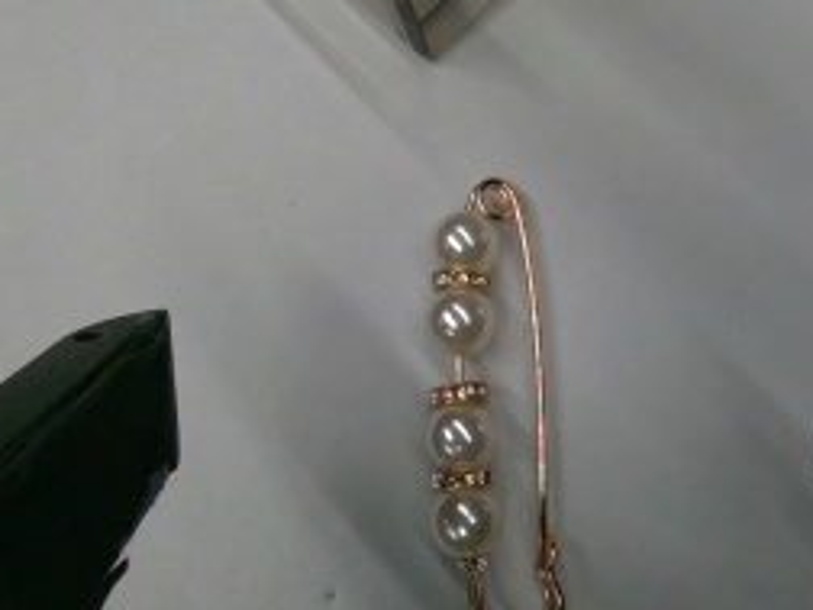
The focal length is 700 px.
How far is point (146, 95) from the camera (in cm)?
14.1
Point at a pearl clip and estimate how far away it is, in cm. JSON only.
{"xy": [466, 237], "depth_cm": 12.1}
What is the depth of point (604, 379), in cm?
11.4
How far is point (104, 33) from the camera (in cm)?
14.6
